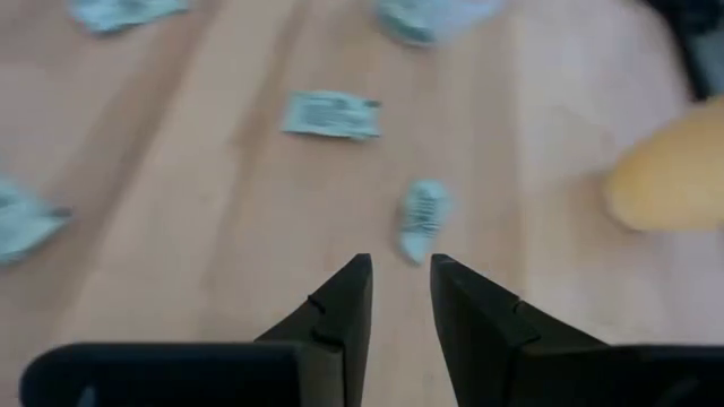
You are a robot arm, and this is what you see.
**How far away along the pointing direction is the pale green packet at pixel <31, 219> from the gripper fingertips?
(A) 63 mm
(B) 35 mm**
(B) 35 mm

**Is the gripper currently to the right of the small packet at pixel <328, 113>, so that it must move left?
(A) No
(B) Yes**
(B) Yes

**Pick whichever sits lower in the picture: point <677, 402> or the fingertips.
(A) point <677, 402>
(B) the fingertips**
(A) point <677, 402>

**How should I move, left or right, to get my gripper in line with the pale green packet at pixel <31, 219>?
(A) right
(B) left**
(B) left

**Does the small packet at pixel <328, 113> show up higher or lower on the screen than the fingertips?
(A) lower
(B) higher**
(B) higher

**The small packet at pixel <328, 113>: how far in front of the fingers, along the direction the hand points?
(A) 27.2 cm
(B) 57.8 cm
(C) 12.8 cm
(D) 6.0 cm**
(C) 12.8 cm

